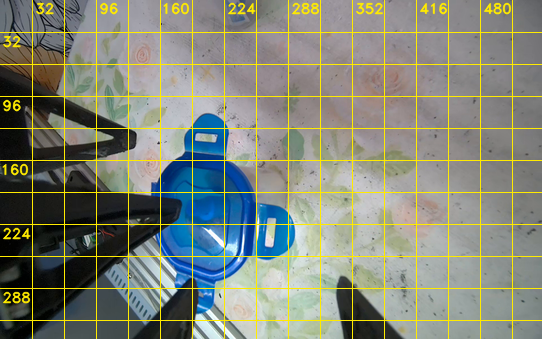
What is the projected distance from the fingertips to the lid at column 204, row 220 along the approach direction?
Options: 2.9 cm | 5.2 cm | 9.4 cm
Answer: 5.2 cm
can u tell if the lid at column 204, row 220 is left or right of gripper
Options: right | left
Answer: left
